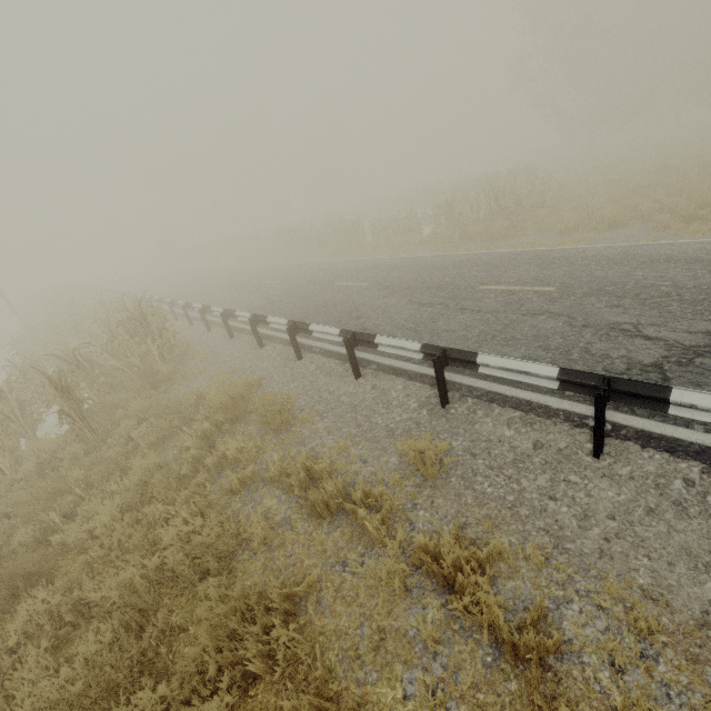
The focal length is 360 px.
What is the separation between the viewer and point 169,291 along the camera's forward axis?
2320cm

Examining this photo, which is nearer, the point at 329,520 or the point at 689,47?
the point at 329,520

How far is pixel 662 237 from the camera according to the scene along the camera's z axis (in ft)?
31.2

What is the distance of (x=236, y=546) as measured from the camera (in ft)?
13.9

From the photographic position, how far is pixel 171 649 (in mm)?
3494

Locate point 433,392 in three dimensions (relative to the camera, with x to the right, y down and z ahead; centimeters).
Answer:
(128, 61, 579)

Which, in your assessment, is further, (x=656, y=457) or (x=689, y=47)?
(x=689, y=47)

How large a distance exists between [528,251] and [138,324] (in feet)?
37.4

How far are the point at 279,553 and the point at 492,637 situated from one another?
228 cm

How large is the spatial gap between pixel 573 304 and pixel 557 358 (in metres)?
1.94

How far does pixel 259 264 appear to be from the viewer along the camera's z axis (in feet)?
78.7

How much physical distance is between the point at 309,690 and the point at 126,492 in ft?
12.7

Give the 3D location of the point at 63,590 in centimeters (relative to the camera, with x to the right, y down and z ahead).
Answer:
(-337, 272, 411)

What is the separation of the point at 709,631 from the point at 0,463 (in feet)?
34.0

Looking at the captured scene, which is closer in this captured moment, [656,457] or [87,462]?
[656,457]

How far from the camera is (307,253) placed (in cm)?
2353

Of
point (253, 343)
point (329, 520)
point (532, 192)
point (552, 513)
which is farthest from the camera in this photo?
point (532, 192)

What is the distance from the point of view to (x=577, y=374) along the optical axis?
3.96 meters

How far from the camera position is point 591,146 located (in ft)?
113

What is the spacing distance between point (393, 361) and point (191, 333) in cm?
940

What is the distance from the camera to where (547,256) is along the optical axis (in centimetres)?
990

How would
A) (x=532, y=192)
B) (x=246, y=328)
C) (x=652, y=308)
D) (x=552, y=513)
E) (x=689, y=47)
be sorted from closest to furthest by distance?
(x=552, y=513) < (x=652, y=308) < (x=246, y=328) < (x=532, y=192) < (x=689, y=47)
